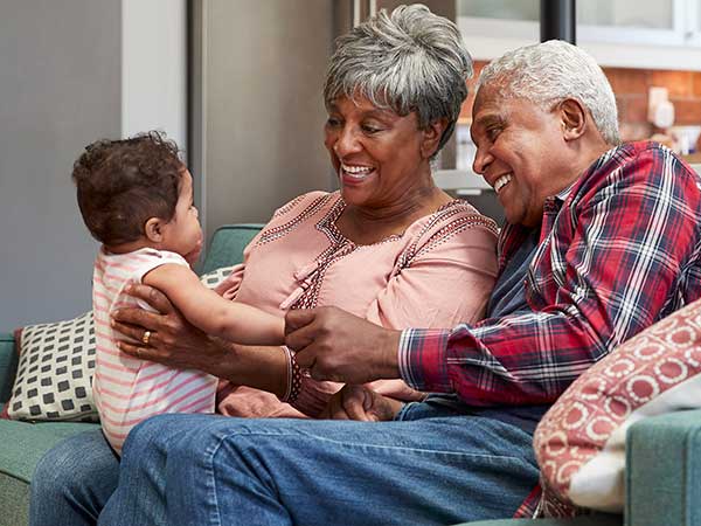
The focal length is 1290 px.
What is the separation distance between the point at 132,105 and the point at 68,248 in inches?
22.3

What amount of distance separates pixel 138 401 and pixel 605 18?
468cm

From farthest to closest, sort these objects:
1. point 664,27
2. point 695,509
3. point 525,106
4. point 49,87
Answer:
point 664,27, point 49,87, point 525,106, point 695,509

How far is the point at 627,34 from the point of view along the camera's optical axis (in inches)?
242

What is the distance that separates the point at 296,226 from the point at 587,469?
1034mm

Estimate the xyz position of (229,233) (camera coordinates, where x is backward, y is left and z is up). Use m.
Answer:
(-2.94, 0.28, 0.07)

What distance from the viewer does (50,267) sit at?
4624 mm

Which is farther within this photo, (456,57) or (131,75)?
(131,75)

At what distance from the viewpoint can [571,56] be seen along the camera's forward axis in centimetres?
182

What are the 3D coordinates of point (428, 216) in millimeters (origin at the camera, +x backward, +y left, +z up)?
(-2024, -122, 73)

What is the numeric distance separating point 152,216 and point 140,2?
2960 millimetres

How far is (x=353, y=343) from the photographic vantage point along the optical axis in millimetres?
1661

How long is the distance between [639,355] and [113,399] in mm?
873

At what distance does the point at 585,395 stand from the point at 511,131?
0.60 meters

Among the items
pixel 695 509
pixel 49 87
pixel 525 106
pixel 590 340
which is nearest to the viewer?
pixel 695 509

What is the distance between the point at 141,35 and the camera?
4722 millimetres

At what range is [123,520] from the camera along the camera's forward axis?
1.67 metres

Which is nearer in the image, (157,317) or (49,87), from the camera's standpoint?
(157,317)

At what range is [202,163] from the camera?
4723 millimetres

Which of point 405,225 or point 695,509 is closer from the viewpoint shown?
point 695,509

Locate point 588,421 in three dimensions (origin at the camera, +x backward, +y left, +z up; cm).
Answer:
(-129, -24, -16)

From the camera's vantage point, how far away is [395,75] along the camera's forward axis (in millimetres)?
1999

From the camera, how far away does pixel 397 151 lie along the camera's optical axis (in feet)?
6.66
